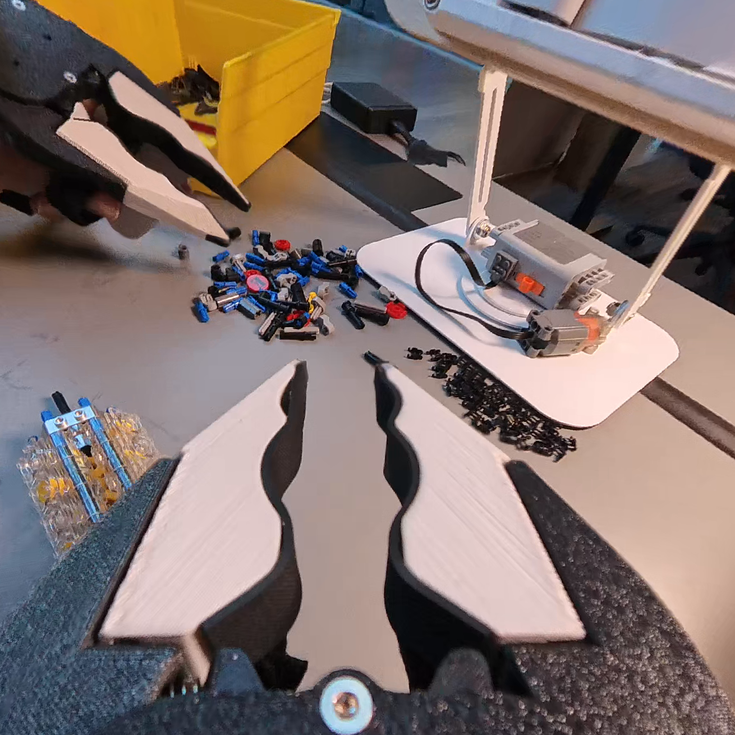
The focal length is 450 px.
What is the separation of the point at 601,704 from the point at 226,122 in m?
0.42

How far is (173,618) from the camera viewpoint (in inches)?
2.35

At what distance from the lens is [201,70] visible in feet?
1.95

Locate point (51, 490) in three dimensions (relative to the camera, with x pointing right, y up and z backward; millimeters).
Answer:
(-130, -51, -173)

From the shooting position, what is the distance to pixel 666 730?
5.1cm

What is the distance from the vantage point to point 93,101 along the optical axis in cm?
29.1

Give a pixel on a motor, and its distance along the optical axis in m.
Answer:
(560, 332), 0.311 m

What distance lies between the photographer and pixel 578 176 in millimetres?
2442

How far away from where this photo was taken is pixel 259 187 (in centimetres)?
44.8

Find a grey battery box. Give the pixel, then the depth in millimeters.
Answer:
(542, 263), 340 millimeters

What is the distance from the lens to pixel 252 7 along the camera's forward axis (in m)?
0.56

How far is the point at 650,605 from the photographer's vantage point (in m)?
0.07

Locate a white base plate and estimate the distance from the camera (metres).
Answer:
(565,391), 0.303 metres

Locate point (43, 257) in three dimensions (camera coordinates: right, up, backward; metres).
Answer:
(-0.230, 0.074, -0.317)
